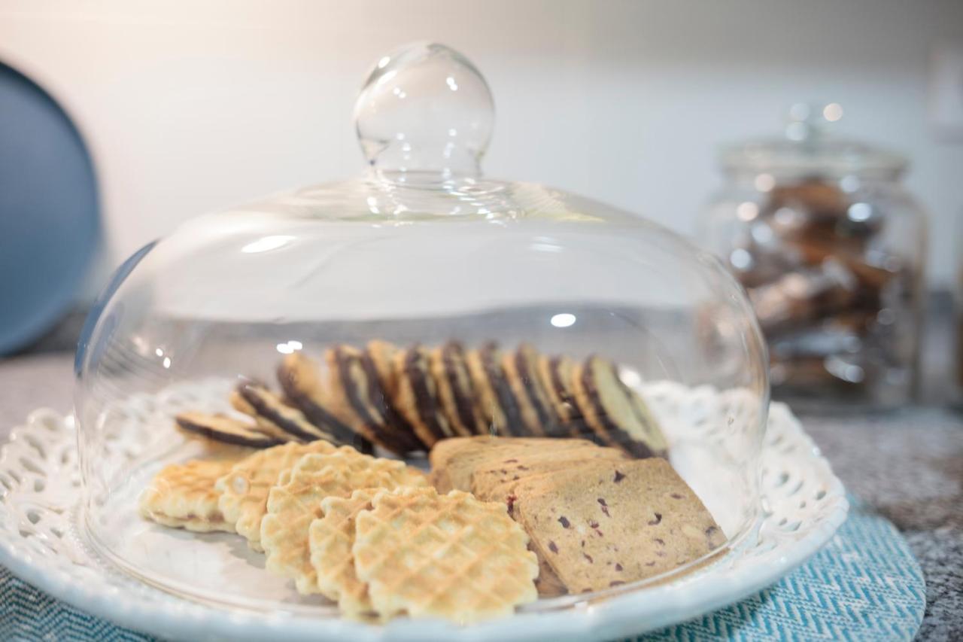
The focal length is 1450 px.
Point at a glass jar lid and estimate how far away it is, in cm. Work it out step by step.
Location: (811, 150)
Edges: (722, 147), (905, 159)
Size in pixels = √((905 − 722)² + (159 − 147)²) = 183 px
Actual size ≈ 10.3 cm
Depth = focal length × actual size ÷ size in pixels = 1450 × 10.3 ÷ 183 = 81.6 cm
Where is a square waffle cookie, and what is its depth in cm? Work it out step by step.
Location: (442, 555)
Edges: (355, 538), (536, 574)
Size in pixels = √((536 − 355)² + (574 − 538)²) = 185 px
Actual size ≈ 5.9 cm
Depth = focal length × actual size ÷ size in pixels = 1450 × 5.9 ÷ 185 = 46.2 cm
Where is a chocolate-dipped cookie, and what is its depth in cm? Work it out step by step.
Location: (361, 398)
Edges: (329, 348), (398, 454)
Size in pixels = √((398 − 329)² + (454 − 348)²) = 126 px
Actual size ≈ 5.0 cm
Depth = focal length × actual size ÷ size in pixels = 1450 × 5.0 ÷ 126 = 57.5 cm
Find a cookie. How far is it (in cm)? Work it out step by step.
Location: (615, 521)
Edges: (515, 518), (721, 531)
Size in pixels = √((721 − 515)² + (531 − 518)²) = 206 px
Actual size ≈ 7.1 cm
Depth = focal length × actual size ÷ size in pixels = 1450 × 7.1 ÷ 206 = 50.0 cm
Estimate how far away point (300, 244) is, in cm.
54.8
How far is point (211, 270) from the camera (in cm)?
55.7
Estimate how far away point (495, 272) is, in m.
0.562
